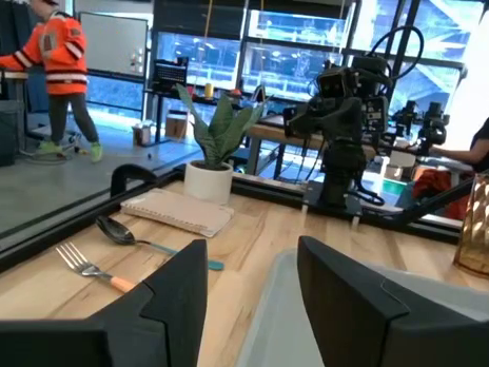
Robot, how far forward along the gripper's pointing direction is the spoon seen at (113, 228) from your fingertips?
around 35.0 centimeters
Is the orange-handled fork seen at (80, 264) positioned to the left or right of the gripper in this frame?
left
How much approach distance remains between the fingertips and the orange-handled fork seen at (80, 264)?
around 26.0 centimeters
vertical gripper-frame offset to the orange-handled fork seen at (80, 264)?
down: 16.5 centimeters
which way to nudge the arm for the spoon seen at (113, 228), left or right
left
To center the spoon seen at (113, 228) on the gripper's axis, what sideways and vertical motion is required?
left: 16.7 centimeters, then down: 16.1 centimeters
